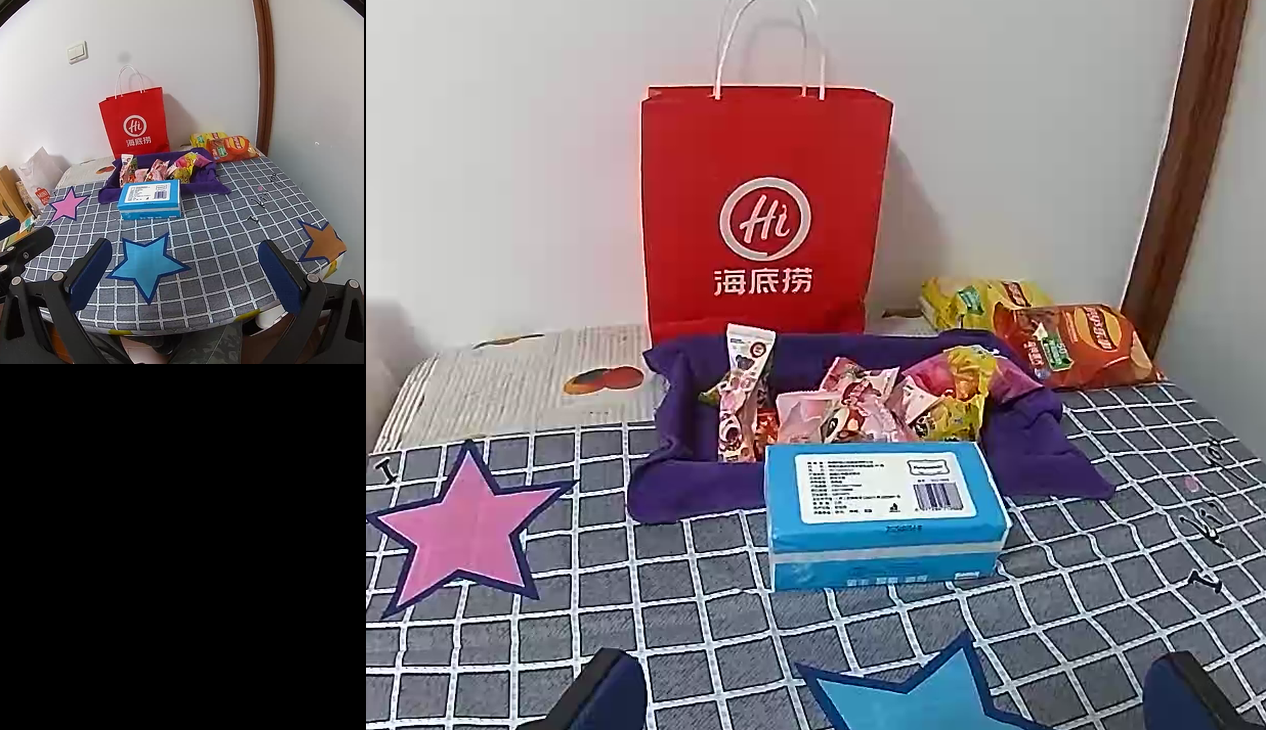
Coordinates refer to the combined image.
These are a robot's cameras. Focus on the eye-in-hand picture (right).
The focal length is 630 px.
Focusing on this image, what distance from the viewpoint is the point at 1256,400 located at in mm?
692

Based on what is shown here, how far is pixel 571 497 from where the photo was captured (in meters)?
0.460

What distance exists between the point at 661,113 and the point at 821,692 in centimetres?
46.5

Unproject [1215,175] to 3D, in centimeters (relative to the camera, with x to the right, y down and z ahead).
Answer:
(54.1, -29.6, 73.1)

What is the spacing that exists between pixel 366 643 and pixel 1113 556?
555 millimetres

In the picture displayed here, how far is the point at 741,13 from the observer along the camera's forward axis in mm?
583

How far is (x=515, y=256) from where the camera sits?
646mm

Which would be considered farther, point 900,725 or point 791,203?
point 791,203

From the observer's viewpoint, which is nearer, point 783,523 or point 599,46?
point 783,523

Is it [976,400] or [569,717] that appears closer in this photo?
[569,717]

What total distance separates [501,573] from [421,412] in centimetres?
26.3

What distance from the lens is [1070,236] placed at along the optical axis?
0.819 metres

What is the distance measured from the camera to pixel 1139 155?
77.2cm

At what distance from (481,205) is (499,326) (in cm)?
14.8

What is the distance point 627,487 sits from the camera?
473 mm

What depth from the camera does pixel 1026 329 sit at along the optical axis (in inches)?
25.51

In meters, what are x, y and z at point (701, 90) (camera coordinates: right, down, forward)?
(-0.121, -0.281, 0.592)

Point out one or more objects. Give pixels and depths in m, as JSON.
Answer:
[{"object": "red paper bag", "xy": [764, 210], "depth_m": 0.574}, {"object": "blue box", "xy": [880, 512], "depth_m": 0.386}, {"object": "tabletop", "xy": [1112, 587], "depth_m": 0.405}, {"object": "purple cloth", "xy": [691, 476], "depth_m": 0.447}]
